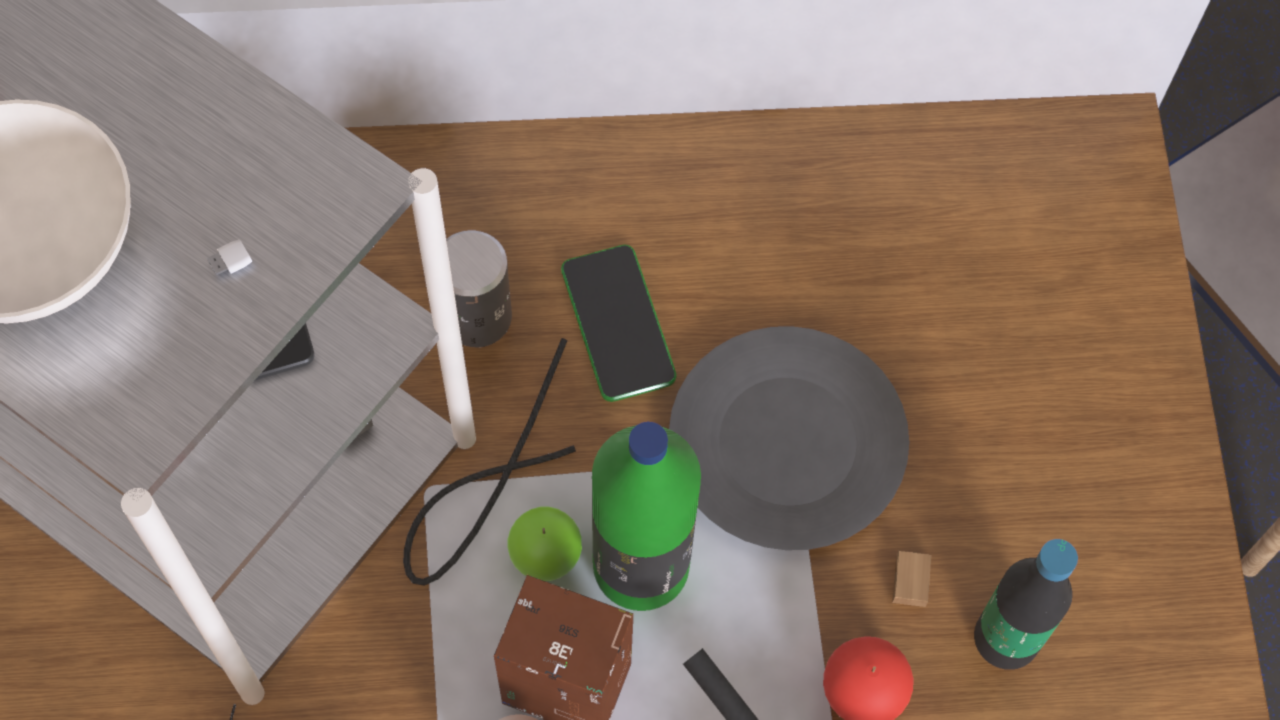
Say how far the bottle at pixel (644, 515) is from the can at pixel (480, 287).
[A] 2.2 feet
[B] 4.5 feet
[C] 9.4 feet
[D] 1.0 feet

D

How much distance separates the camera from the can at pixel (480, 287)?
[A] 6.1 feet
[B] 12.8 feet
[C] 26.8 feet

A

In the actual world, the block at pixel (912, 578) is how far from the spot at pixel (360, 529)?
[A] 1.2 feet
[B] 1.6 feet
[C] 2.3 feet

B

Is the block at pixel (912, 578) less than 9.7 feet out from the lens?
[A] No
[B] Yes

B

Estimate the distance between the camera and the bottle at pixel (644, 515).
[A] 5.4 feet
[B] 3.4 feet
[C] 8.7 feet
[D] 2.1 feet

A

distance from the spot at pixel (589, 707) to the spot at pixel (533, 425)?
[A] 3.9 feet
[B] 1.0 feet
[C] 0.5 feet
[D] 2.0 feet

B

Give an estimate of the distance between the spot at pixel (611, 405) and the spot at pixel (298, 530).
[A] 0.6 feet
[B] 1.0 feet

B

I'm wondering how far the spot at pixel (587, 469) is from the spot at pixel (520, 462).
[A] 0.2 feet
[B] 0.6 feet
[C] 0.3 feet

A

